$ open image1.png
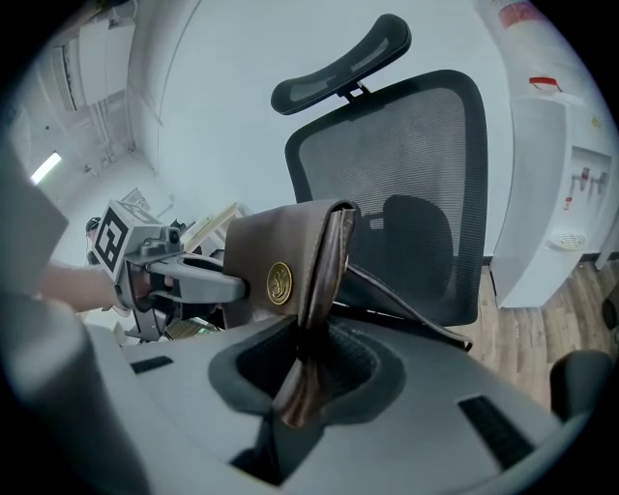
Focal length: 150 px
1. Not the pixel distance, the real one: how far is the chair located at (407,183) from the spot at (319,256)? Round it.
27 cm
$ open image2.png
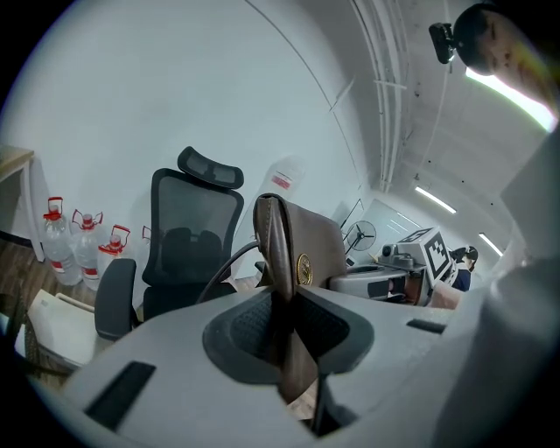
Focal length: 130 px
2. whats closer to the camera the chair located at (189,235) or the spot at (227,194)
the chair located at (189,235)
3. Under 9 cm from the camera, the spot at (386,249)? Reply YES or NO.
NO
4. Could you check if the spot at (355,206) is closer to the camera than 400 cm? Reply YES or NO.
YES
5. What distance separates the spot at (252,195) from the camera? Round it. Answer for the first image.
102 cm
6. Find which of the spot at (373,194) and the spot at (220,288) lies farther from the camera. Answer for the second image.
the spot at (373,194)
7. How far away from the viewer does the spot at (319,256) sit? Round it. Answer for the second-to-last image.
9 cm
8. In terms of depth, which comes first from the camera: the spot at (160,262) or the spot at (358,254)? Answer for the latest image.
the spot at (160,262)
